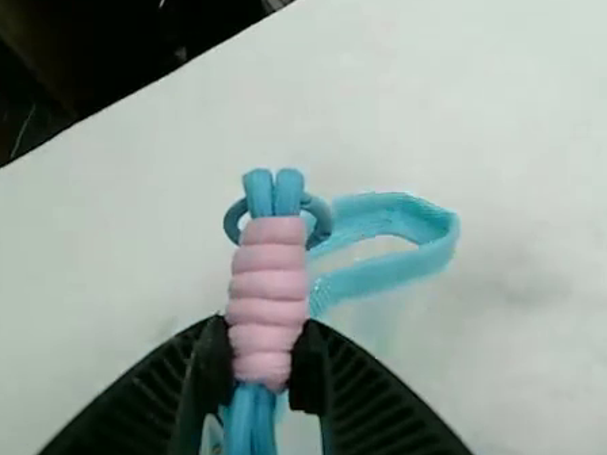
The camera's distance to point (558, 413) comes out to 0.33 m.
Point (514, 393) sits 0.34 m from the camera.
Between point (302, 382) and point (568, 314), the greater distance from the camera belongs to point (568, 314).
A straight line from point (556, 356) to point (558, 413) would be 0.03 m long.
The real-world distance between point (576, 145) and point (302, 382) is approximately 0.34 m.
The distance from the camera to point (556, 356) is 0.35 m.
Weighing point (3, 240) against point (576, 145) for camera distance, the nearer is point (576, 145).
